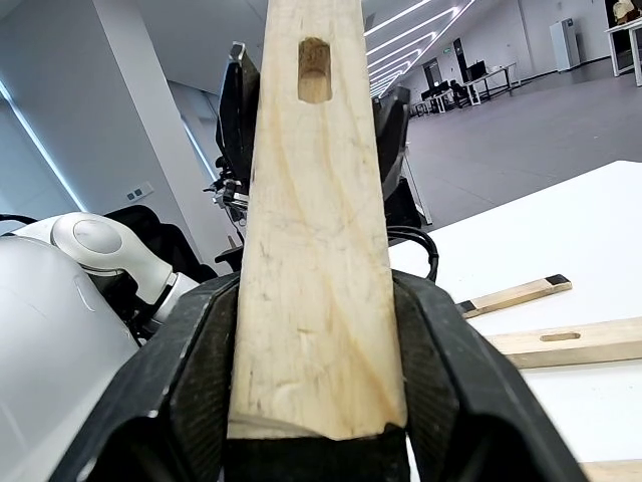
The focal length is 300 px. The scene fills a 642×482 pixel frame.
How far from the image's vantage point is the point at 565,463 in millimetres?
44

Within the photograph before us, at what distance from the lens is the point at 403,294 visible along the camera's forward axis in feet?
0.241

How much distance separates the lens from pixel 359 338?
0.234ft

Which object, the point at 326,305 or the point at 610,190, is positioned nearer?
the point at 326,305

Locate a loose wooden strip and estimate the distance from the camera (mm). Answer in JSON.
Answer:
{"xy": [512, 296], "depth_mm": 392}

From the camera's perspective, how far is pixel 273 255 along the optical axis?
0.261 ft

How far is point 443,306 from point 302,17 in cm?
11.0

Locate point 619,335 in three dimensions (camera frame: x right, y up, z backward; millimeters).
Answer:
(271, -69, -271)

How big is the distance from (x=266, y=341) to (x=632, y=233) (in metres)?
0.558

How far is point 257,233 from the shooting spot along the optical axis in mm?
82

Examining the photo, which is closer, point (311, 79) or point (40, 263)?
point (311, 79)

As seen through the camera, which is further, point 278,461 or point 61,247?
point 61,247

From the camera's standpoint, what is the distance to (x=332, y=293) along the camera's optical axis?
0.075m

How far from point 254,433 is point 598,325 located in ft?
1.188

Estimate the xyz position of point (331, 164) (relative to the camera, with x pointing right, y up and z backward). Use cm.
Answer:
(0.4, 2.8, -9.0)

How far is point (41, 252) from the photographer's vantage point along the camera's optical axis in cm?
24.6

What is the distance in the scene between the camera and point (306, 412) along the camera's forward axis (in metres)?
0.066

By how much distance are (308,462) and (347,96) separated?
10.2 centimetres
